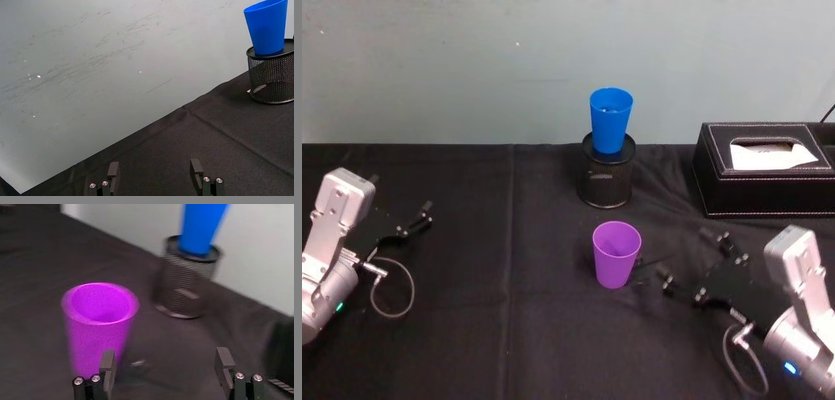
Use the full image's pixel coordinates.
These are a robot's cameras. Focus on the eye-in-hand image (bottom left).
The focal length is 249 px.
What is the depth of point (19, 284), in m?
0.363
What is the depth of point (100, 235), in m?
0.598
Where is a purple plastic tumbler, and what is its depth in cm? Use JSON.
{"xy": [98, 328], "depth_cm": 20.7}
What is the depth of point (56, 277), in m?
0.401
